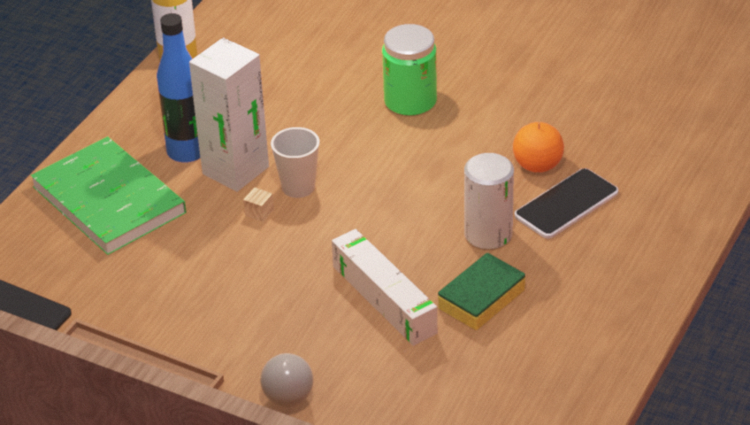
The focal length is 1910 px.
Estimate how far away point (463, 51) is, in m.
2.952
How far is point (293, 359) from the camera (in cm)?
237.1
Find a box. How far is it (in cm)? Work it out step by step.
Position in the image: (230, 113)
Edge pixels: (222, 38), (236, 191)
Apparent span = √((236 - 222)² + (191 - 38)²) = 154 px
True span ≈ 22.0 cm
Depth = focal length · true span / apparent span = 1910 · 22.0 / 154 = 272.9 cm
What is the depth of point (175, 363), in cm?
245.5
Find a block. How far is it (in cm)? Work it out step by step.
Position in the image: (258, 204)
Edge pixels: (243, 199), (273, 209)
Apparent span = √((273 - 243)² + (209 - 199)²) = 32 px
True span ≈ 4.6 cm
Depth = focal length · true span / apparent span = 1910 · 4.6 / 32 = 274.6 cm
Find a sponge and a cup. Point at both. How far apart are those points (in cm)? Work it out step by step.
Sponge: at (481, 290), depth ≈ 250.3 cm
Cup: at (296, 160), depth ≈ 264.6 cm
Difference across the image ≈ 30.3 cm
Depth difference = 264.6 - 250.3 = 14.3 cm
Distance = √(difference across the image² + depth difference²) = √(30.3² + 14.3²) = 33.5 cm
